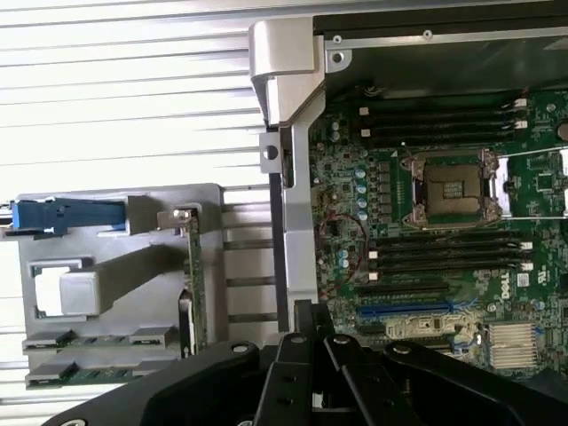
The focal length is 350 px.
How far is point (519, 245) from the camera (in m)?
0.33
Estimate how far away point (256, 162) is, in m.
0.36
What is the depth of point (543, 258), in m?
0.35
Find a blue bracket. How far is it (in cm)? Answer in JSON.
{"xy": [51, 216], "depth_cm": 22.8}
